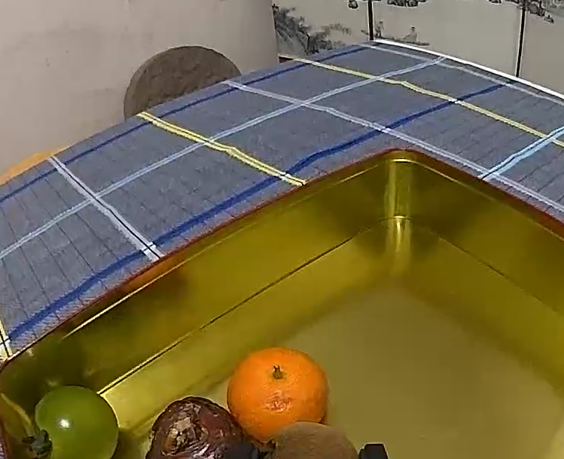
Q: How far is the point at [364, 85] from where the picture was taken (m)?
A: 0.479
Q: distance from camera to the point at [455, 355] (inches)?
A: 7.4
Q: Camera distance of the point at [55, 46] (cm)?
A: 132.8
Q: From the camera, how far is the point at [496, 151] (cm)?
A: 34.3
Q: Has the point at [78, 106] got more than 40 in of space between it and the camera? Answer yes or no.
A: yes
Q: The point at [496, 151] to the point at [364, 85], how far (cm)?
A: 18.2
